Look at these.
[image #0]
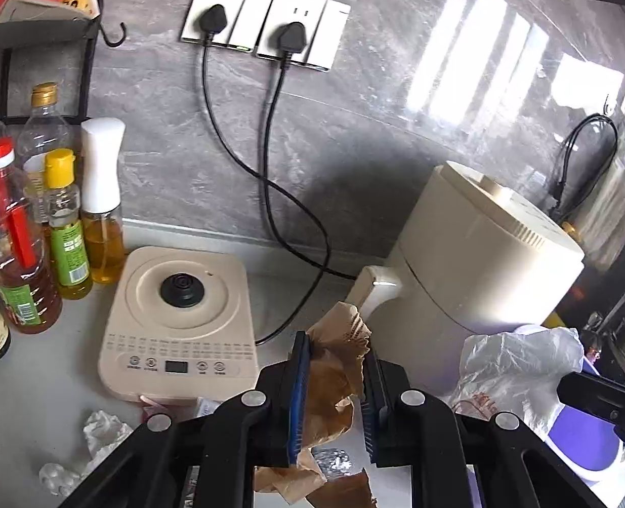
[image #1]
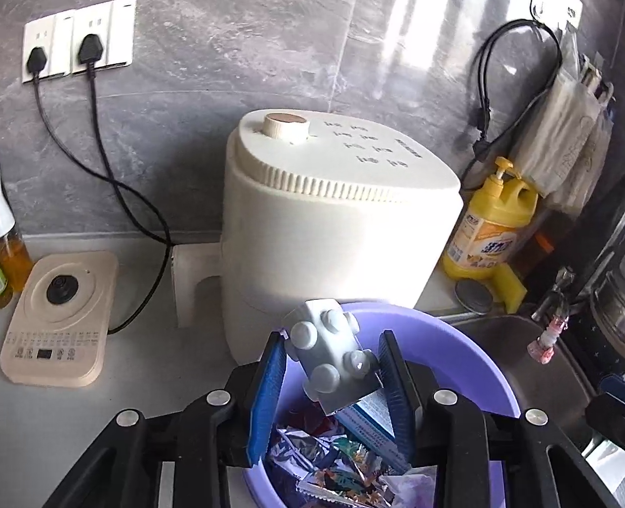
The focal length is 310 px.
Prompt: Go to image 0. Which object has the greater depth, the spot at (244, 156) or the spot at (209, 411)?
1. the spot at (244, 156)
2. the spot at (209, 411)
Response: 1

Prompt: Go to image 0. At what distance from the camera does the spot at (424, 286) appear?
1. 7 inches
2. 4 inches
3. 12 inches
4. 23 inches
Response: 3

